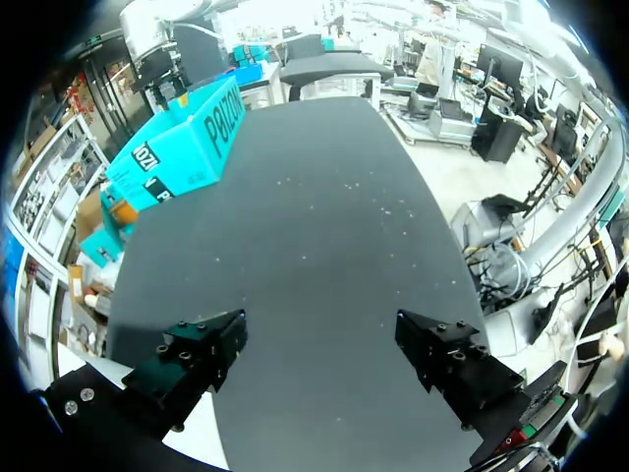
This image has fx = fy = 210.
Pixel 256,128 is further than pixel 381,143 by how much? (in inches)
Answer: 3.4 inches
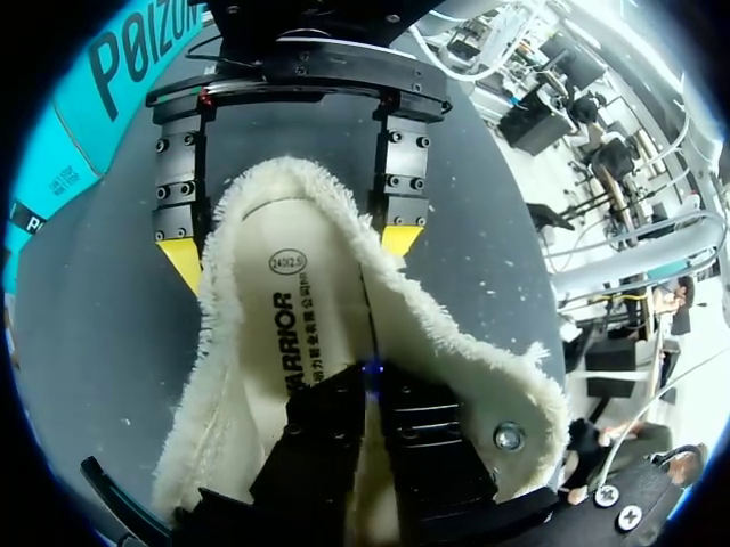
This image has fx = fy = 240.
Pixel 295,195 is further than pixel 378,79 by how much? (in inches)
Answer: 1.3 inches
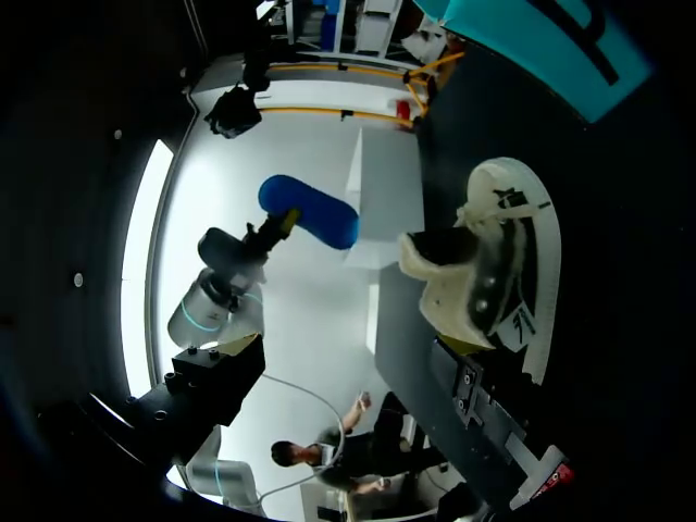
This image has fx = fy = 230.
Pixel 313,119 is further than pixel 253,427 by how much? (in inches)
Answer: 19.6 inches
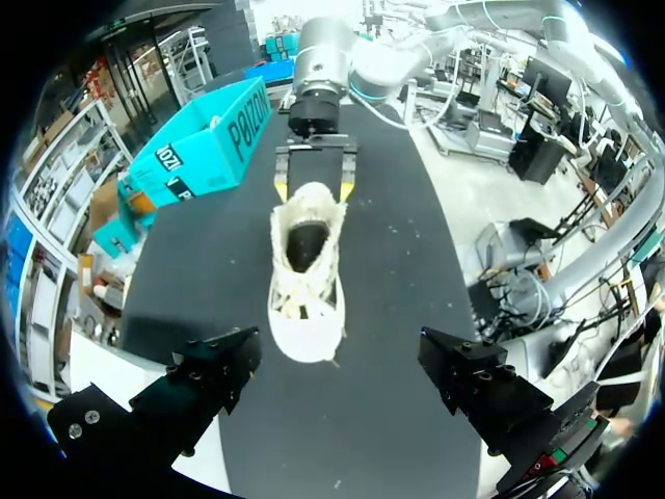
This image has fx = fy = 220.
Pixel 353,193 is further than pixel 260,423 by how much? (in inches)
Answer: 7.1 inches
